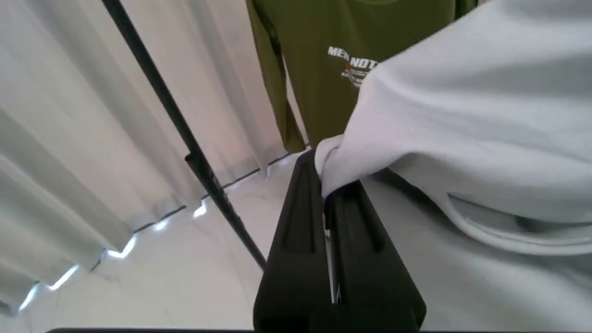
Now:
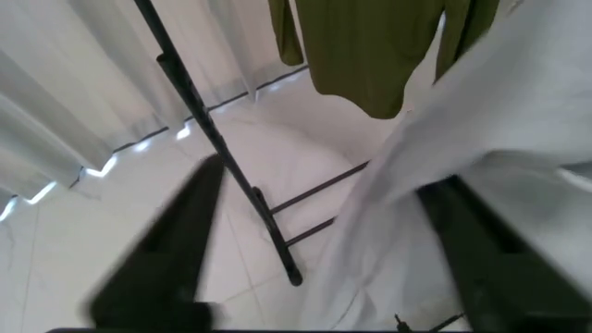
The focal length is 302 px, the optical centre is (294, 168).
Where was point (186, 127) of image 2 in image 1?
[202, 205]
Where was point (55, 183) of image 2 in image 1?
[78, 267]
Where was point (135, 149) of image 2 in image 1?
[154, 228]
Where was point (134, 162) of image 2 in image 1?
[154, 241]
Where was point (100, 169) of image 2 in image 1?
[121, 250]
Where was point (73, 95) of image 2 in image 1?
[102, 183]
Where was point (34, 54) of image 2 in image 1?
[73, 150]
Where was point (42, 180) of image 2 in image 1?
[65, 265]
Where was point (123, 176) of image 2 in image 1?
[142, 256]
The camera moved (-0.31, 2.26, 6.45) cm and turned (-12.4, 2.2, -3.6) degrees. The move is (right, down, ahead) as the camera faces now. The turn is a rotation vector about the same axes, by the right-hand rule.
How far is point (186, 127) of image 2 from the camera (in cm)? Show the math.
Match in image 1: (202, 205)
Lens distortion: small
Without the rotation = (202, 205) rotated by (12.4, -2.2, 3.6) degrees = (189, 133)
Parallax in y = 133 − 127 = 6 px, too small to triangulate
Depth by eye ≈ 149.3 cm
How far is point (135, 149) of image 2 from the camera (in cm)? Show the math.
Match in image 1: (154, 228)
Lens distortion: small
Without the rotation = (154, 228) rotated by (12.4, -2.2, 3.6) degrees = (141, 153)
Parallax in x = 141 − 135 = 6 px, too small to triangulate
Depth by eye ≈ 146.5 cm
